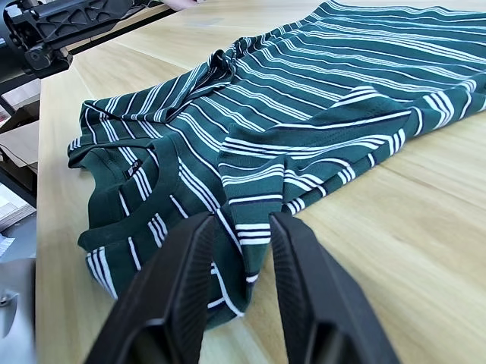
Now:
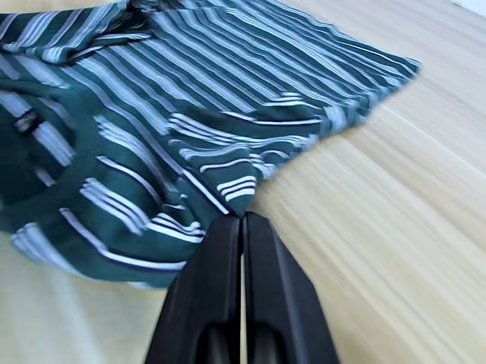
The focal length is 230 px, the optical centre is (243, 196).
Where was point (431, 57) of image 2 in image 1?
out of view
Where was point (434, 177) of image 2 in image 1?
out of view
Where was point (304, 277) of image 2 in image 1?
on the gripper
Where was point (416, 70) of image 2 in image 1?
out of view
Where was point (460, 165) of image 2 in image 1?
out of view
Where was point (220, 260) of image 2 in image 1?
on the gripper
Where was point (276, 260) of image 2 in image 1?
on the gripper
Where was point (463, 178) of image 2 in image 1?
out of view
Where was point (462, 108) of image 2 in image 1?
out of view
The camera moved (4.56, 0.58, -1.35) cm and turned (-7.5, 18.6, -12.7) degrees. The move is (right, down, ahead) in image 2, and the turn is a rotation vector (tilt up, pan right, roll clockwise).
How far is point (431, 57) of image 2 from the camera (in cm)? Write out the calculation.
Same point in image 1: out of view, so can't triangulate
Estimated depth ~ 32.3 cm
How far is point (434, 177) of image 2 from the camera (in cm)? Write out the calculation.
Same point in image 1: out of view, so can't triangulate
Estimated depth ~ 19.1 cm
